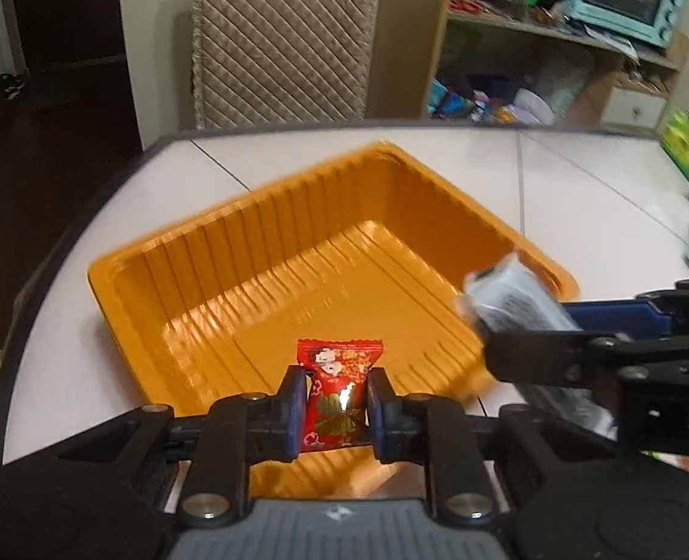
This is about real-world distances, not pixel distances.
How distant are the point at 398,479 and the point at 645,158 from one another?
2.125ft

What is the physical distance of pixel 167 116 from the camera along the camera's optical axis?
127.1 centimetres

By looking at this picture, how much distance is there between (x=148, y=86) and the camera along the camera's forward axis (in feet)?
3.865

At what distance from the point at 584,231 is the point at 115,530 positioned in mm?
498

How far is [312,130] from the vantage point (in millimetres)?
512

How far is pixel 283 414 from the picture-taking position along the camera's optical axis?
0.104m

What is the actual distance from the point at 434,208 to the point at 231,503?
0.326 m

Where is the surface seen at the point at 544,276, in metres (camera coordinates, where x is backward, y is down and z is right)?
(-0.303, -0.002, 0.145)

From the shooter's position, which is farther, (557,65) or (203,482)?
(557,65)

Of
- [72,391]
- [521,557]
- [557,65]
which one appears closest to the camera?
[521,557]

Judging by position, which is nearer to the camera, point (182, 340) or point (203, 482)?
point (203, 482)

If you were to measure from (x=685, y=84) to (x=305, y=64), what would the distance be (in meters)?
1.180

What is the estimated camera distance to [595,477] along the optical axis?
6.1cm

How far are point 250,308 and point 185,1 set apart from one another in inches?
42.67

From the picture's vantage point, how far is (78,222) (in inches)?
14.84

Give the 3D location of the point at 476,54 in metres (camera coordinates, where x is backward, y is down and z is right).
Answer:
(-1.269, -0.719, 0.425)

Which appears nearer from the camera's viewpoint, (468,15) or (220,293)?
(220,293)

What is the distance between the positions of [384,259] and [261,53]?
0.803 m

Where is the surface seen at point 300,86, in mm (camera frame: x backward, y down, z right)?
(-1033, -476, -107)

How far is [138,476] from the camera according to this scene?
0.222 ft

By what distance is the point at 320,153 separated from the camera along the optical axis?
1.581 feet

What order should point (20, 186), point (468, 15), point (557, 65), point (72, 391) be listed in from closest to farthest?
point (72, 391)
point (468, 15)
point (557, 65)
point (20, 186)

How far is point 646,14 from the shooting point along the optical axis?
945 millimetres
